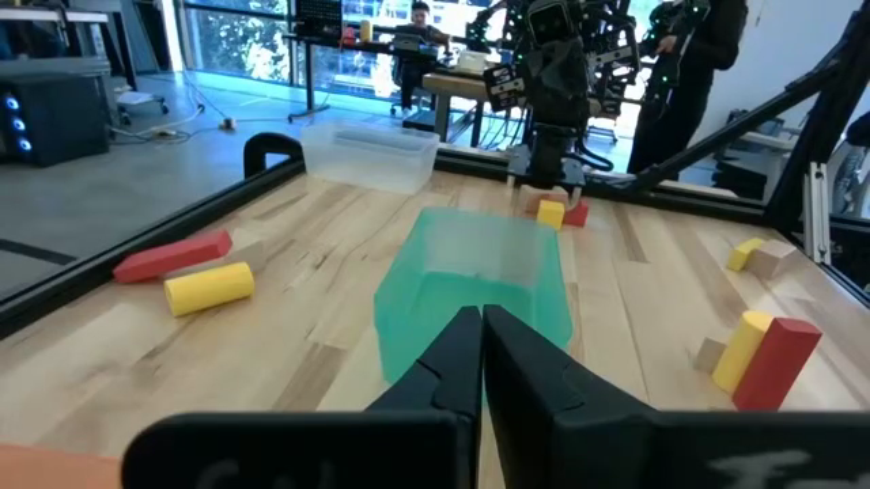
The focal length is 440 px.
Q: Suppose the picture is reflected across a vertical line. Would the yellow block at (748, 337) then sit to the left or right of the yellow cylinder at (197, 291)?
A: left
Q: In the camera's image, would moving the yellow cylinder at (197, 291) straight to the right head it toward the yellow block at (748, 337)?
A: yes
